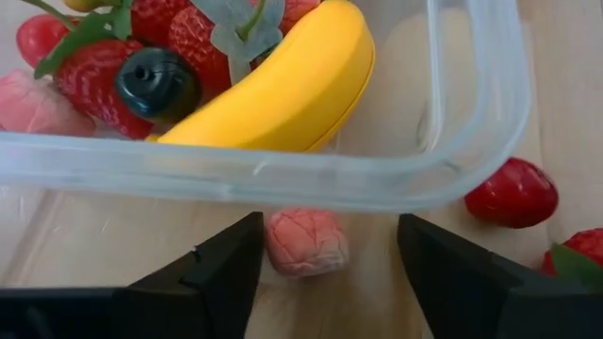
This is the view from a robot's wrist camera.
To line the gripper up with the green leaf at <90, 32>, it should move nine centimetres to the left and seven centimetres up.
The alignment correction needed for the pale pink fruit at <39, 112> in the gripper frame is ten centimetres to the left and four centimetres up.
In the wrist camera image, the vertical offset of the banana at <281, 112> from the gripper's pointing line is four centimetres up.
The pale pink fruit at <39, 112> is at a depth of ten centimetres.
The left/right displacement of the banana relative to the tool tip is two centimetres to the left.
The forward distance from the fingertips along the tool axis to the green leaf at <90, 32> is two centimetres.
